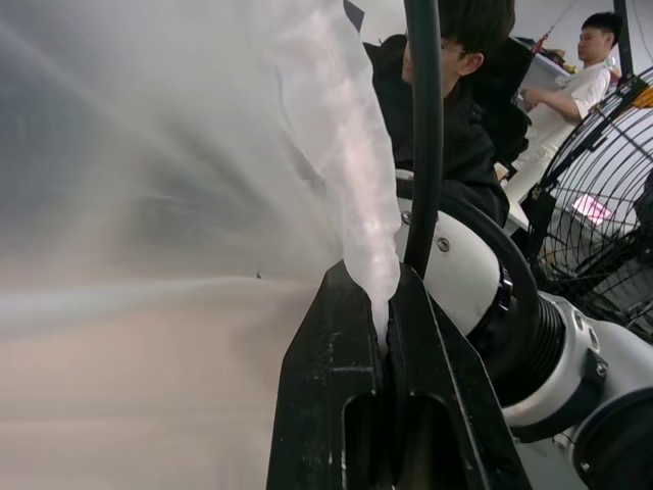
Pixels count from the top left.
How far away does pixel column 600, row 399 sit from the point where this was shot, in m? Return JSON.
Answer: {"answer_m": 0.185}
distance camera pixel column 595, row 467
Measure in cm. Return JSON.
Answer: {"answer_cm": 18.1}
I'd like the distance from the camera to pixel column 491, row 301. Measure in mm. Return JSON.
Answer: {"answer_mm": 165}
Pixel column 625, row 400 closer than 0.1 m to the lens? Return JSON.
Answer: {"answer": false}
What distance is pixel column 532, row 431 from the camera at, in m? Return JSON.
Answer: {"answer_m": 0.191}
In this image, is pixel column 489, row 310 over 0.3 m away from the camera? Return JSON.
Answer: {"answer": false}
